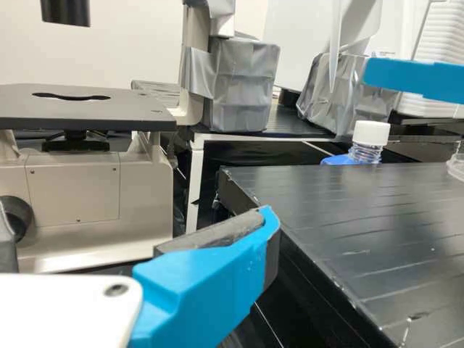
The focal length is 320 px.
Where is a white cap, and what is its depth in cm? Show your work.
Pixel: (371, 133)
Opposite edges: (369, 145), (372, 121)
Size in the image = √((372 − 369)² + (145 − 121)²) = 24 px
Actual size ≈ 2.7 cm
Distance = focal length × actual size / size in the image = 320 × 2.7 / 24 = 36.0 cm
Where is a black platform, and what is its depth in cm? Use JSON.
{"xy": [373, 246], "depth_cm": 19.4}
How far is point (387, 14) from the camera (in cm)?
45.3
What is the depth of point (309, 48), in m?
0.58
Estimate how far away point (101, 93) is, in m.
0.41
